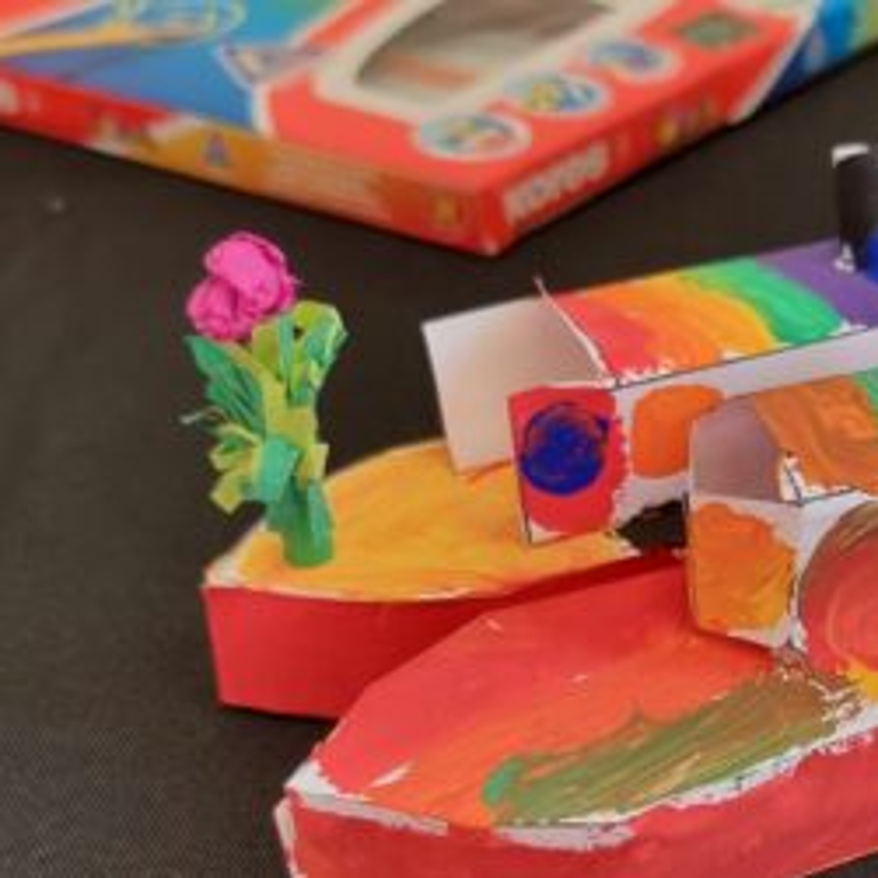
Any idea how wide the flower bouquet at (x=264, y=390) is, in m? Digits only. 0.025
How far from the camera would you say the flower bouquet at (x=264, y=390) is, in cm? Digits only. 50.1
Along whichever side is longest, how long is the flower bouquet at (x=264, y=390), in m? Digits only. 0.060
